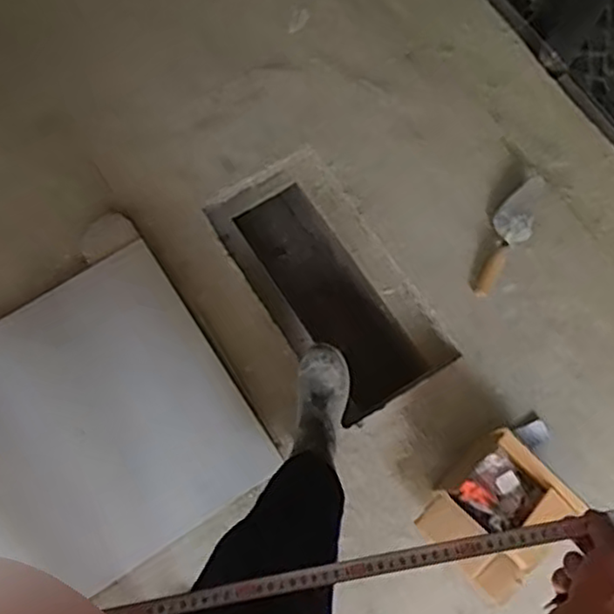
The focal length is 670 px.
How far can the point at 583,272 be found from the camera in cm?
155.4

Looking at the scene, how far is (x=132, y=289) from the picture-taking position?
152.4cm

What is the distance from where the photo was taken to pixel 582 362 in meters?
1.456

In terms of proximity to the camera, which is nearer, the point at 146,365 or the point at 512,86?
the point at 146,365

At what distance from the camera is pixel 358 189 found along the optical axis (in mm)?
1631

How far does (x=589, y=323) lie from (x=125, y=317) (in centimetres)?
104.2

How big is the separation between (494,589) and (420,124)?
1.055 metres

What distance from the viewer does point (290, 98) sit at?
1.685m

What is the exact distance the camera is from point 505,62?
1.718 m

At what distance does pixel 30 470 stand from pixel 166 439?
290 mm

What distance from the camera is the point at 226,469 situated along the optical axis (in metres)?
1.406

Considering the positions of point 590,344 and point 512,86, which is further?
point 512,86

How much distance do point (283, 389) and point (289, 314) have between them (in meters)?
0.203

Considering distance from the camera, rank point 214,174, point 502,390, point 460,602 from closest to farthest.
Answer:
point 460,602, point 502,390, point 214,174

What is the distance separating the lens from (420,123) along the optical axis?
164.7 centimetres

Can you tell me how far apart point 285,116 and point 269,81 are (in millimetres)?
99

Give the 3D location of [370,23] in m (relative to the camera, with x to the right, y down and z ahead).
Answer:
(0.166, -0.747, 1.766)

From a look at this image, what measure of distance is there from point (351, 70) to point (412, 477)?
39.99 inches

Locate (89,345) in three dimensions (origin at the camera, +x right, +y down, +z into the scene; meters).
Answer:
(-0.486, 0.087, 1.502)

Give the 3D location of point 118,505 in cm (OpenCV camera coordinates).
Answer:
(-39.0, 41.0, 138.9)

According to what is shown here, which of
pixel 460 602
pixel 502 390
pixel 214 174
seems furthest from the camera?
pixel 214 174

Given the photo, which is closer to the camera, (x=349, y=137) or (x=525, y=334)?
(x=525, y=334)

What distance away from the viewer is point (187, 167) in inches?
62.36
